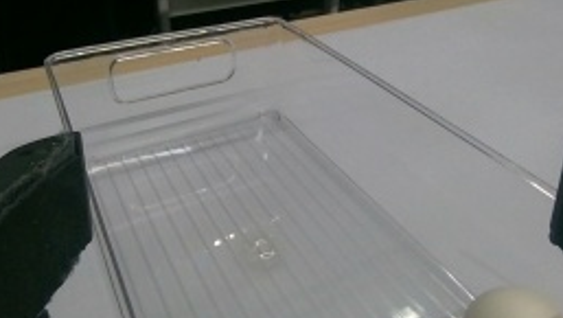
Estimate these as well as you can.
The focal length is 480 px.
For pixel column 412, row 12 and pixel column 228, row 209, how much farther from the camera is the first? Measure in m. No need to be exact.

0.32

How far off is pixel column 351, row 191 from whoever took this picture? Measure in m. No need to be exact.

0.30

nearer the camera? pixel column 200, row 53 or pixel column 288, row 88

pixel column 288, row 88

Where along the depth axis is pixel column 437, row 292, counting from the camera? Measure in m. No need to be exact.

0.24

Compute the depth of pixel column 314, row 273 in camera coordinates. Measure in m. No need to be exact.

0.25

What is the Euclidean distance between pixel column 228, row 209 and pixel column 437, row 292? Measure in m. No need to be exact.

0.12

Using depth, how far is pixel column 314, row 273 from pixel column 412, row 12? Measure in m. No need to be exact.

0.46

